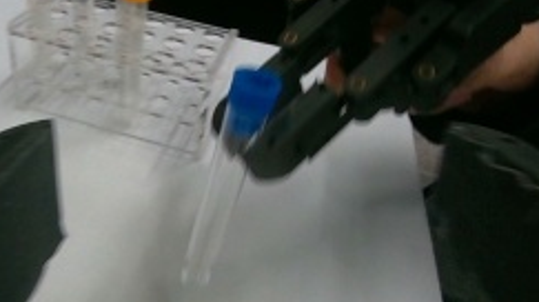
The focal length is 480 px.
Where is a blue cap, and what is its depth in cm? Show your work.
Location: (256, 83)
Edges: (250, 133), (257, 69)
Apparent size = √((257 - 250)² + (133 - 69)²) = 64 px
True size ≈ 2.2 cm
Distance = focal length × true size / apparent size = 480 × 2.2 / 64 = 16.5 cm
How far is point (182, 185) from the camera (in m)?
0.342
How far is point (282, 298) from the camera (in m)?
0.280
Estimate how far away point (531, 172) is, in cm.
7.3
